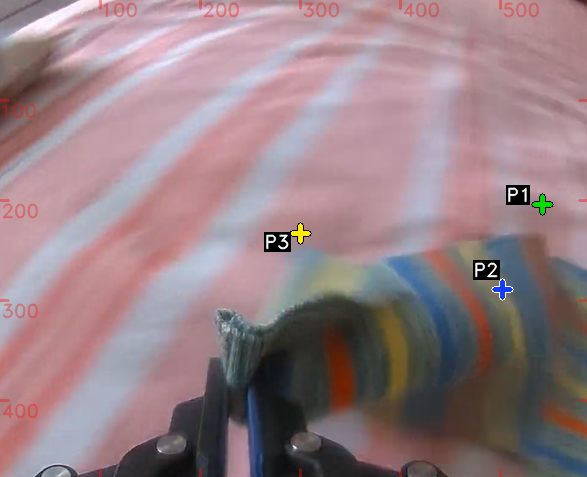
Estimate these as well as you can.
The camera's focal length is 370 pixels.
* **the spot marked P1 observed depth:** 31 cm
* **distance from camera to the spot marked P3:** 24 cm
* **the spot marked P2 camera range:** 16 cm
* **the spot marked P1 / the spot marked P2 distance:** 21 cm
